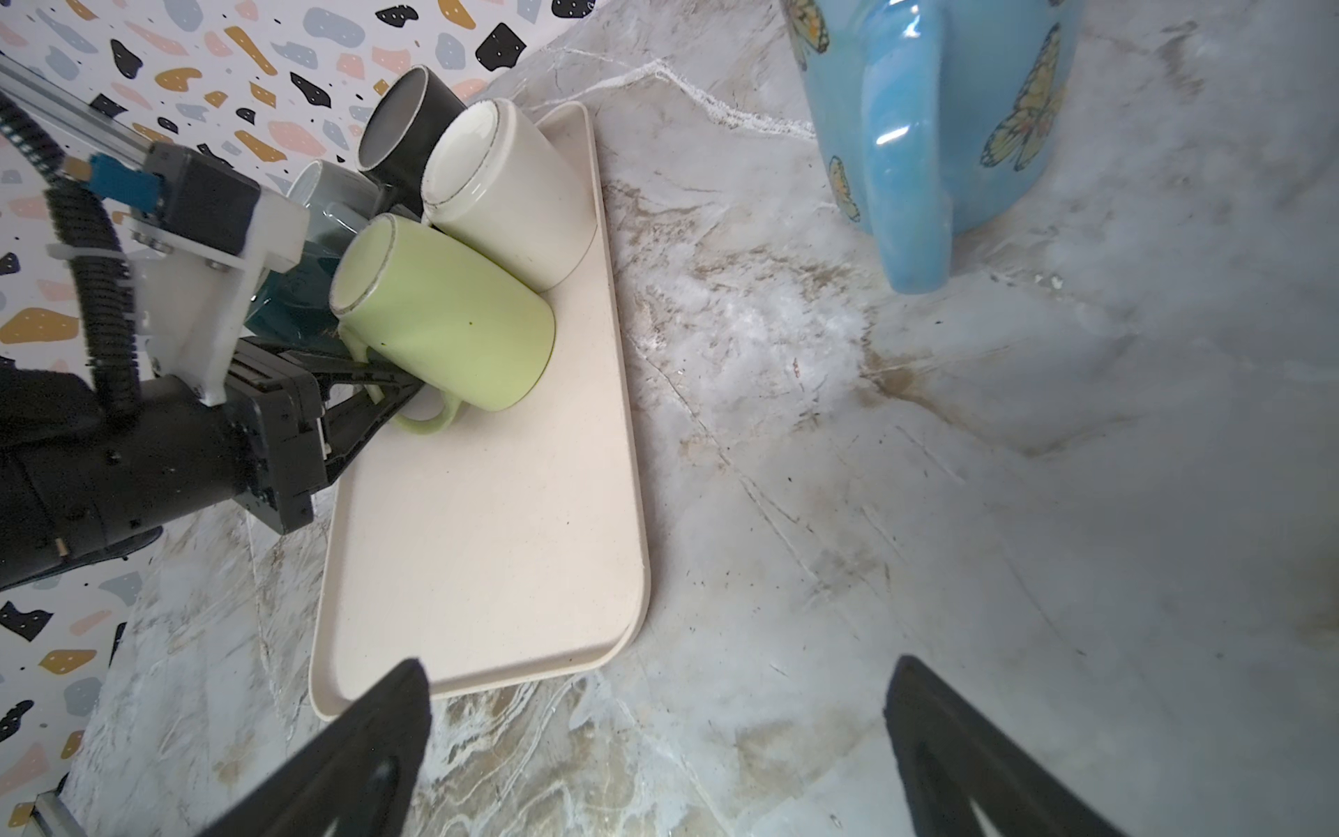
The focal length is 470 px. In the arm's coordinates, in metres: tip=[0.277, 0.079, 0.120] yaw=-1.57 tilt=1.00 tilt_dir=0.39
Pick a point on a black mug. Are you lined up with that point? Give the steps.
Black mug: at (406, 124)
Going straight down, the gripper lands at: (804, 668)
Offset right in the picture ≈ -0.187 m
Offset up in the picture ≈ 0.284 m
Picture right, in the arm's axes = (cos(yaw), sin(yaw)) = (cos(-1.57), sin(-1.57)) = (0.001, -1.000)
Picture up, in the arm's axes = (-sin(yaw), cos(yaw)) = (1.000, 0.001)
Move = offset right × picture right + offset up × picture up = -0.187 × (0.001, -1.000) + 0.284 × (1.000, 0.001) = (0.284, 0.187) m
Goal = tip + move = (0.277, 0.079) + (0.284, 0.187) = (0.561, 0.266) m
Length of the move = √(0.284² + 0.187²) = 0.340 m
Lined up (within 0.02 m)? 0.340 ≥ 0.02, so no
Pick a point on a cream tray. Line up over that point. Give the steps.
Cream tray: at (492, 551)
Going straight down, the gripper lands at: (804, 668)
Offset right in the picture ≈ -0.177 m
Offset up in the picture ≈ 0.053 m
Picture right, in the arm's axes = (cos(yaw), sin(yaw)) = (cos(-1.57), sin(-1.57)) = (0.001, -1.000)
Picture up, in the arm's axes = (-sin(yaw), cos(yaw)) = (1.000, 0.001)
Move = offset right × picture right + offset up × picture up = -0.177 × (0.001, -1.000) + 0.053 × (1.000, 0.001) = (0.053, 0.177) m
Goal = tip + move = (0.277, 0.079) + (0.053, 0.177) = (0.330, 0.256) m
Length of the move = √(0.053² + 0.177²) = 0.185 m
Lined up before moving (within 0.02 m)? 0.185 ≥ 0.02, so no
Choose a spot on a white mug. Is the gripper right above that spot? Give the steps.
White mug: at (507, 195)
Going straight down, the gripper lands at: (804, 668)
Offset right in the picture ≈ -0.121 m
Offset up in the picture ≈ 0.223 m
Picture right, in the arm's axes = (cos(yaw), sin(yaw)) = (cos(-1.57), sin(-1.57)) = (0.001, -1.000)
Picture up, in the arm's axes = (-sin(yaw), cos(yaw)) = (1.000, 0.001)
Move = offset right × picture right + offset up × picture up = -0.121 × (0.001, -1.000) + 0.223 × (1.000, 0.001) = (0.223, 0.121) m
Goal = tip + move = (0.277, 0.079) + (0.223, 0.121) = (0.500, 0.200) m
Length of the move = √(0.223² + 0.121²) = 0.254 m
Lined up (within 0.02 m)? 0.254 ≥ 0.02, so no
